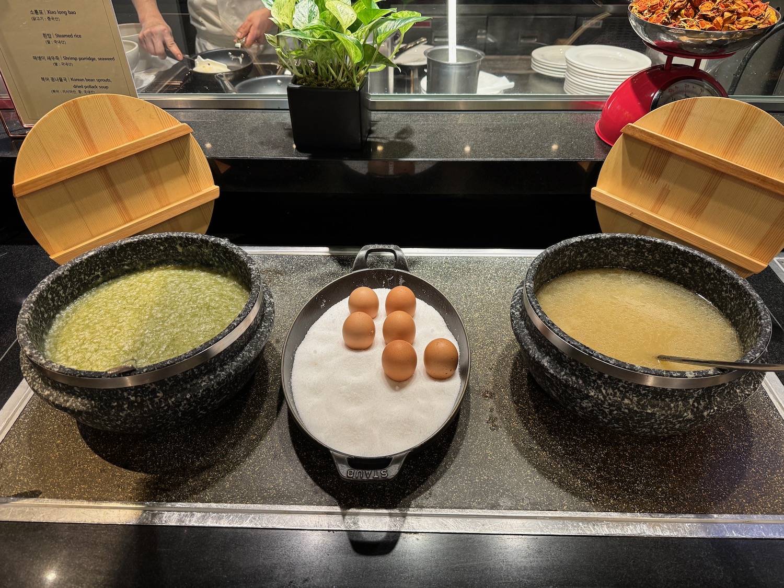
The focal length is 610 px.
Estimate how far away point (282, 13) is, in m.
0.969
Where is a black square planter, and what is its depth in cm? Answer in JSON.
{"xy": [329, 117], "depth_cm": 105.1}
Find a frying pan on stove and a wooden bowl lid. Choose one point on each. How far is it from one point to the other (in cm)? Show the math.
Frying pan on stove: at (335, 296), depth ≈ 85.5 cm
Wooden bowl lid: at (111, 175), depth ≈ 89.1 cm
Offset in the image plane ≈ 37.6 cm
Depth offset = 89.1 − 85.5 = 3.6 cm
Straight-line distance = √(offset in the image plane² + depth offset²) = √(37.6² + 3.6²) = 37.8 cm
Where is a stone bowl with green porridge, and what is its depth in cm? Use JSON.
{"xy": [146, 331], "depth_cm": 75.1}
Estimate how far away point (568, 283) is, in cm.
80.1
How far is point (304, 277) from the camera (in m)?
0.980
